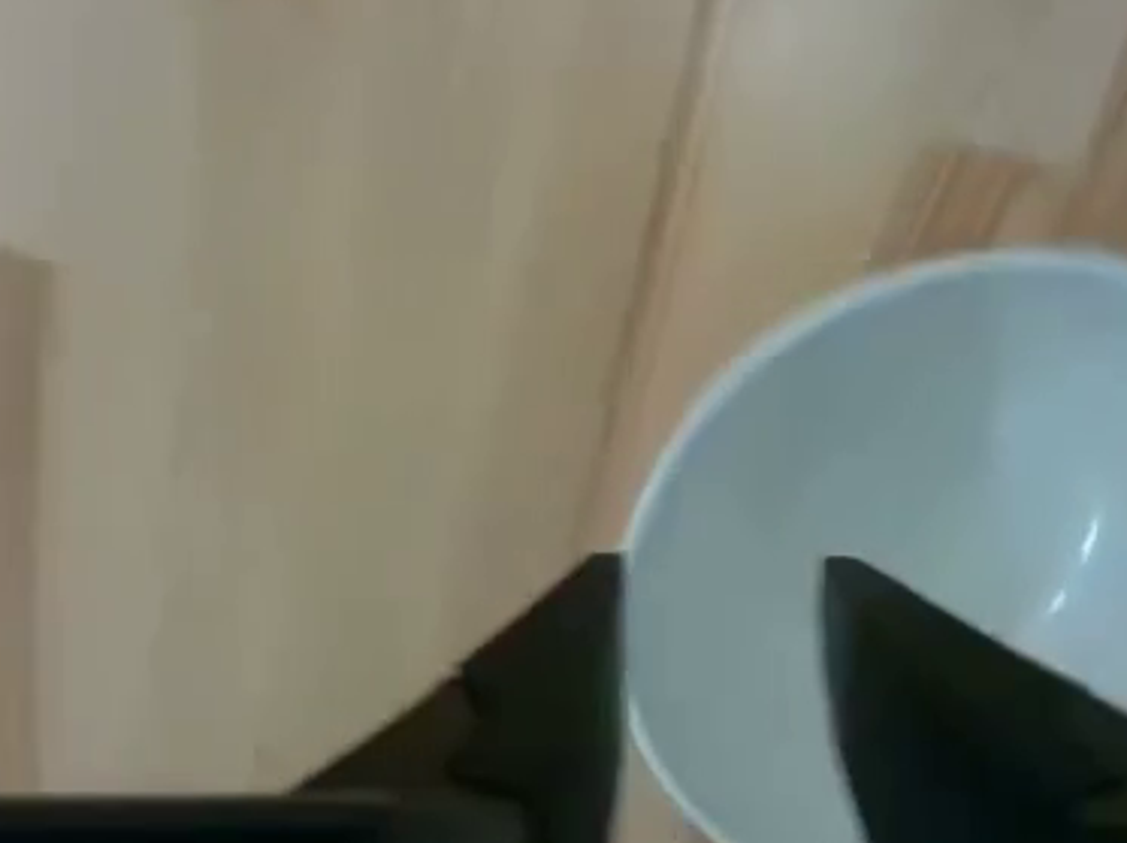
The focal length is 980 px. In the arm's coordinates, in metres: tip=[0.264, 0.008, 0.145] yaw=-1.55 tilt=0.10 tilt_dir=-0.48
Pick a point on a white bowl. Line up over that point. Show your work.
White bowl: pixel (1025, 569)
Spot straight below the gripper: (649, 355)
Error right in the image ≈ 0.103 m
Error up in the image ≈ -0.058 m
Image right, in the arm's axes = (cos(yaw), sin(yaw)) = (cos(-1.55), sin(-1.55)) = (0.021, -1.000)
Image up, in the arm's axes = (-sin(yaw), cos(yaw)) = (1.000, 0.021)
Move = error right × image right + error up × image up = 0.103 × (0.021, -1.000) + (-0.058) × (1.000, 0.021) = (-0.056, -0.104) m
New position = tip + move = (0.264, 0.008) + (-0.056, -0.104) = (0.208, -0.096) m
Length of the move = √((-0.056)² + (-0.104)²) = 0.118 m
Lined up before the move (within 0.02 m)? 0.118 ≥ 0.02, so no
